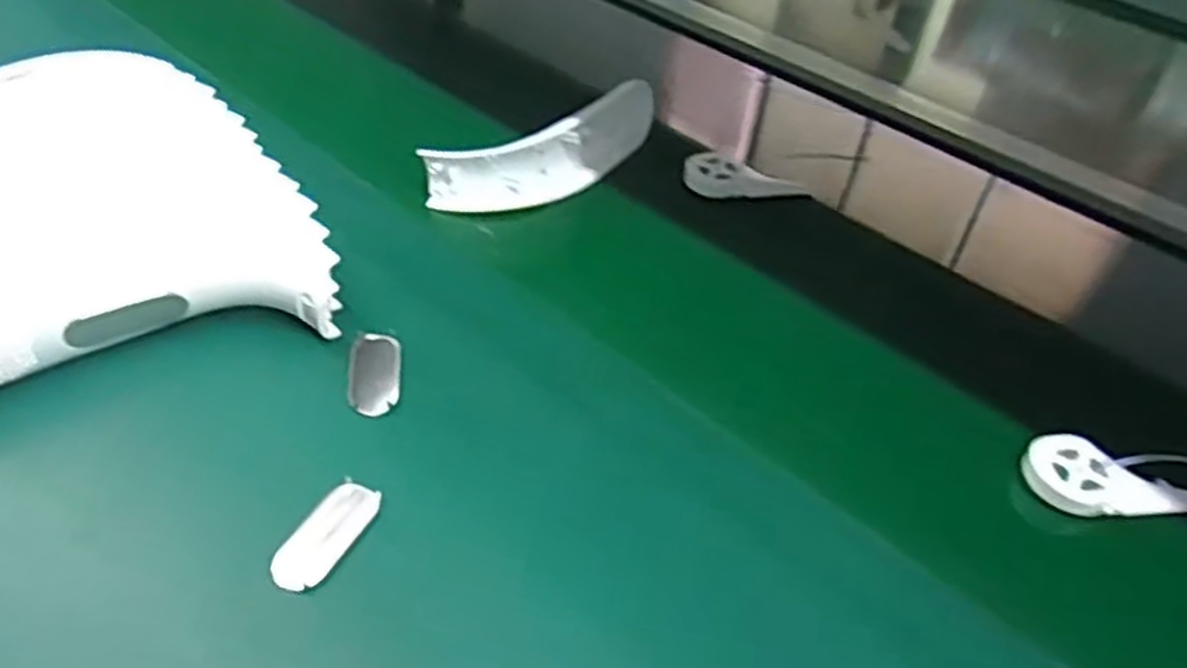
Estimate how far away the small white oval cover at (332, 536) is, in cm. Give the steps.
Edge pixels: (369, 488), (279, 588)
True size ≈ 6.1 cm
Size in pixels = √((369 - 279)² + (588 - 488)²) = 135 px
Focal length ≈ 880 px
Distance from the camera = focal length · true size / size in pixels = 880 · 6.1 / 135 = 39.8 cm
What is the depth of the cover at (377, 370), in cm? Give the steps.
Edge pixels: (376, 333), (373, 417)
True size ≈ 4.5 cm
Size in pixels = √((376 - 373)² + (417 - 333)²) = 84 px
Distance from the camera = focal length · true size / size in pixels = 880 · 4.5 / 84 = 47.1 cm
